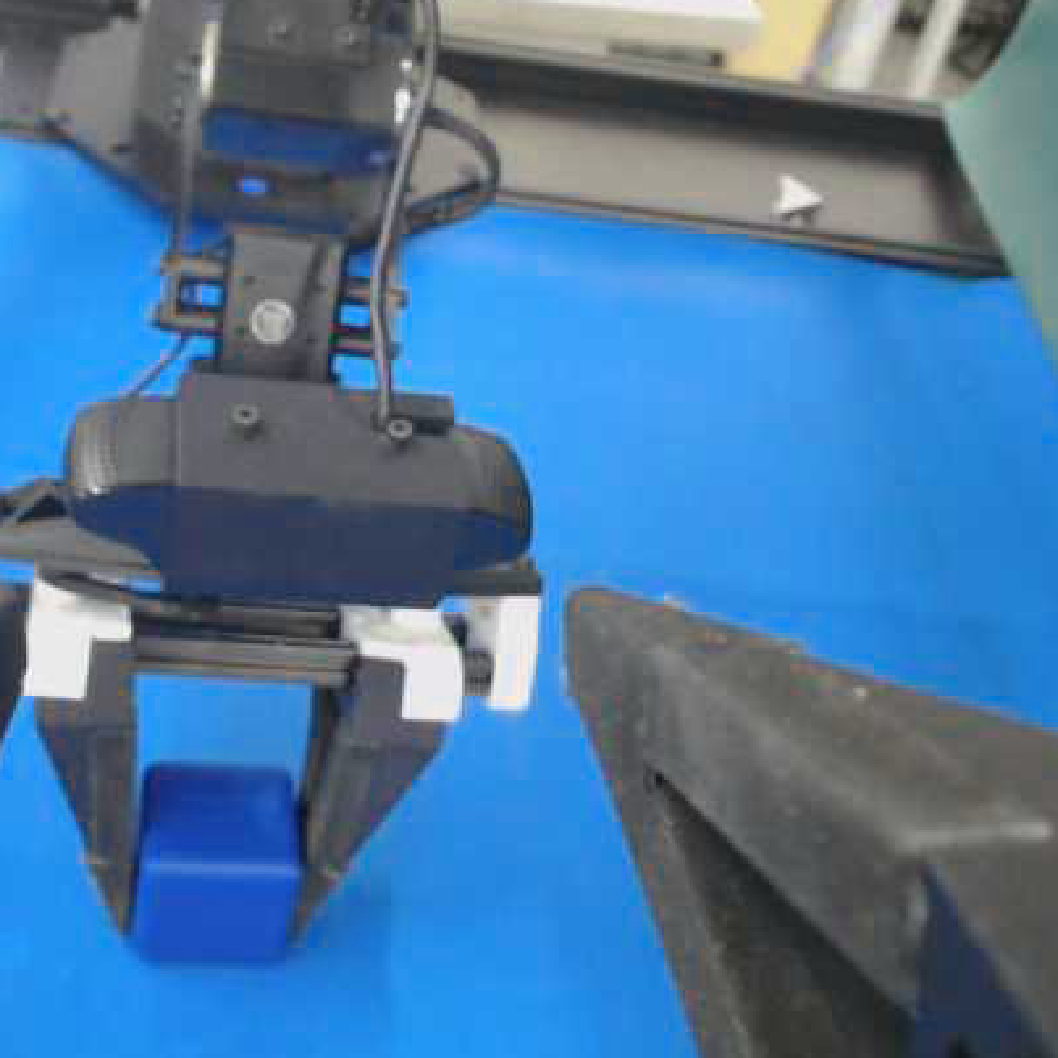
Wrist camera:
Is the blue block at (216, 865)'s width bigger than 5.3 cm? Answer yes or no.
No
